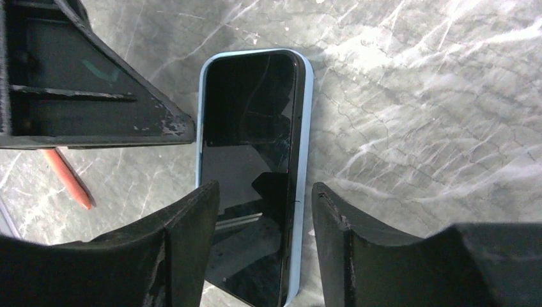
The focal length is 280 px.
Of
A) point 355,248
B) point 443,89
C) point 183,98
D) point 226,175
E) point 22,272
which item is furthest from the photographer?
point 183,98

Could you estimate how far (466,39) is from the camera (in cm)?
12.1

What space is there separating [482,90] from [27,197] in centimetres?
48.3

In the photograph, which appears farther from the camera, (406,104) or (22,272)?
(406,104)

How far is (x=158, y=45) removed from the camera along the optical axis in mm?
216

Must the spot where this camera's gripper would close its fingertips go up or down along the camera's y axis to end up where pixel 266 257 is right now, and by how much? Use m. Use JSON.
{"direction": "down", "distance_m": 0.041}

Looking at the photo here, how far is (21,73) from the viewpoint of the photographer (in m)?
0.122

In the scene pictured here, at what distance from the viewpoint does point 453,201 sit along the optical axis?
0.128 metres

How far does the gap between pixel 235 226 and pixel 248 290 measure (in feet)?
0.128

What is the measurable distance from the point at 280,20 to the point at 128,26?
0.149 metres

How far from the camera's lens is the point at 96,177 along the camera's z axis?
0.895ft

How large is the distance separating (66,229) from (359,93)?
34.8 cm

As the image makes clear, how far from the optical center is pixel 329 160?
0.156 meters

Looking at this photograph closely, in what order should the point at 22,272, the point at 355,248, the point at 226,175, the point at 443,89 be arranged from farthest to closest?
the point at 226,175 → the point at 443,89 → the point at 355,248 → the point at 22,272

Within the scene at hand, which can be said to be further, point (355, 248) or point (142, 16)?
point (142, 16)

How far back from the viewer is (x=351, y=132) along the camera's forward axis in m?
0.149

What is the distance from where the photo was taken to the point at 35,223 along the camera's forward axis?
13.77 inches

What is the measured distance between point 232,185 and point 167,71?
0.110 metres

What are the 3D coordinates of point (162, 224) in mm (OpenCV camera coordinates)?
(-35, 22, 86)

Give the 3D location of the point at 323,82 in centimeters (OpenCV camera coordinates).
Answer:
(2.6, -3.9, 15.4)

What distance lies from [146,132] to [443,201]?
153 mm

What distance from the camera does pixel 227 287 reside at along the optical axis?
0.173 metres

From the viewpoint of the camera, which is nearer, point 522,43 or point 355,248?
point 355,248

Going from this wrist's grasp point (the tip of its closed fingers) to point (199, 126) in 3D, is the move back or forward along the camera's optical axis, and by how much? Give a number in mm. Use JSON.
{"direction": "forward", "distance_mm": 32}

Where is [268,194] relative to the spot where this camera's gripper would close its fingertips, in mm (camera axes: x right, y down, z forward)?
(1, 4, 4)

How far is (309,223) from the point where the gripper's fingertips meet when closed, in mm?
38

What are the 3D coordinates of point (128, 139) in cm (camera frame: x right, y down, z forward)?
(-7.6, -0.7, 14.3)
